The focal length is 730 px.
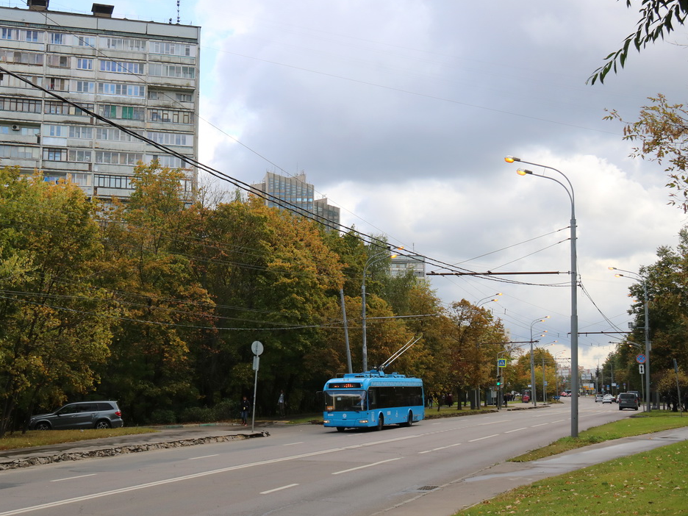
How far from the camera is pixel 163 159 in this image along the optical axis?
73377 mm

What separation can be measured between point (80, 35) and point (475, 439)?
61.9 meters

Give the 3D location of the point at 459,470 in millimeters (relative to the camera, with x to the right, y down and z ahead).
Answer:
(2945, 5411, 18841)

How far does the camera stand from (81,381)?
1253 inches

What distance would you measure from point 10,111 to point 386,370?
46824mm

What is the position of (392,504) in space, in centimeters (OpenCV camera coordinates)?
(88, 455, 1356)

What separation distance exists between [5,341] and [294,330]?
20.6m

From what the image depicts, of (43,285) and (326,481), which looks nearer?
(326,481)

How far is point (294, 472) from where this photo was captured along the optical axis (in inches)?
726

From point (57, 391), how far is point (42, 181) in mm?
12233

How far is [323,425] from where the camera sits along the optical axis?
4031 cm

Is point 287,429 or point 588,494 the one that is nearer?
point 588,494

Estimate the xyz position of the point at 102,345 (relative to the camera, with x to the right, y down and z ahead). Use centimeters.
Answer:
(-1016, 370, 3049)

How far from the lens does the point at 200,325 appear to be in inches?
1720

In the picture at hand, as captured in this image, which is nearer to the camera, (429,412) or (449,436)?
(449,436)

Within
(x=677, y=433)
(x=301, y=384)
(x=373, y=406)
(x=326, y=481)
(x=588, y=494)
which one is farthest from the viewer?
(x=301, y=384)

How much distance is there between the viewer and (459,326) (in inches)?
2542

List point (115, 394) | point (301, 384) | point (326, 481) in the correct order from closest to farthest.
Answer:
1. point (326, 481)
2. point (115, 394)
3. point (301, 384)

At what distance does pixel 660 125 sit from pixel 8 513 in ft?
43.1

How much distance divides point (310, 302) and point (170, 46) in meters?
39.1

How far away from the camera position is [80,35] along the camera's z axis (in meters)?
73.2

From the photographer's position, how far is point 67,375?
31.1 metres

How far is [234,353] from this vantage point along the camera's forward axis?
46.7 m
